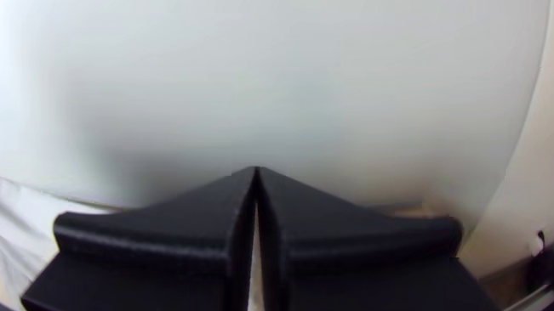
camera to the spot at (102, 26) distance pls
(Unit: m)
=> Approx. 0.373 m
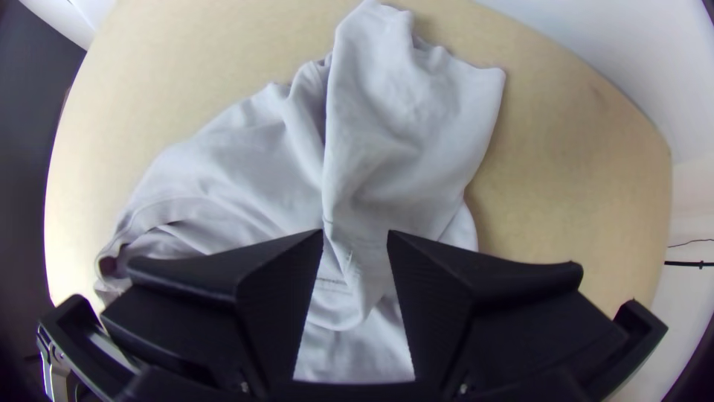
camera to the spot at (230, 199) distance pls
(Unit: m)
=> Approx. 0.178 m
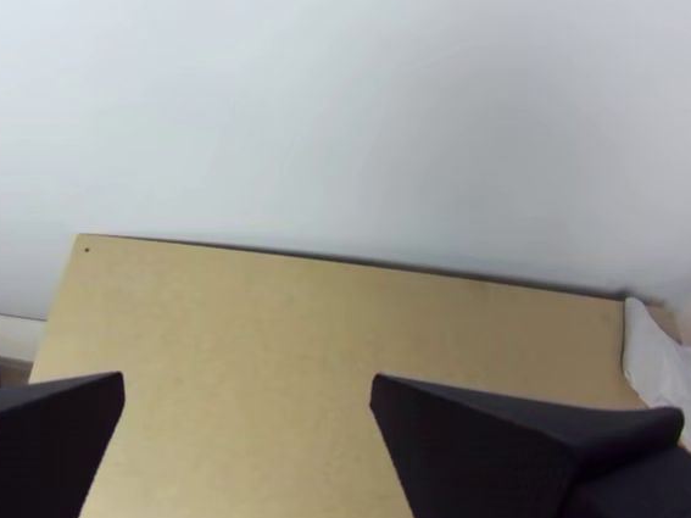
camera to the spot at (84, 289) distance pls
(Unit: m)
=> Approx. 0.463 m
